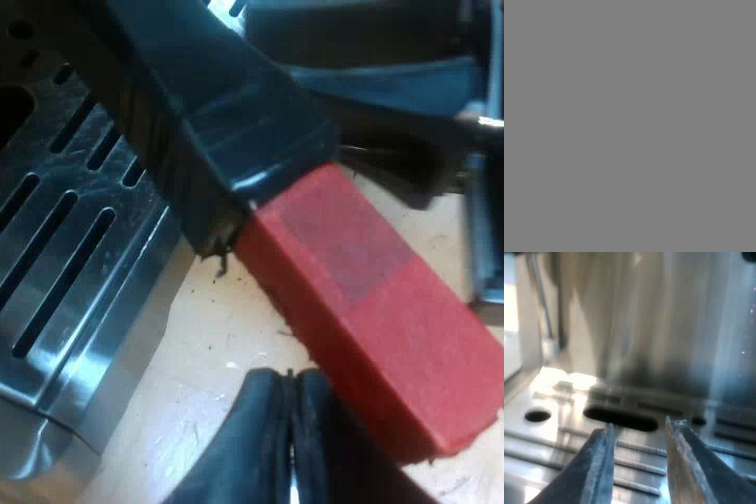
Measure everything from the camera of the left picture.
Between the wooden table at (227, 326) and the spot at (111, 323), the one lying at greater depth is the wooden table at (227, 326).
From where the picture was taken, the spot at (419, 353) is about 95 mm away.
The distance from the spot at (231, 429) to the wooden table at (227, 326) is 207 mm.
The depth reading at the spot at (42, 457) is 210 mm.
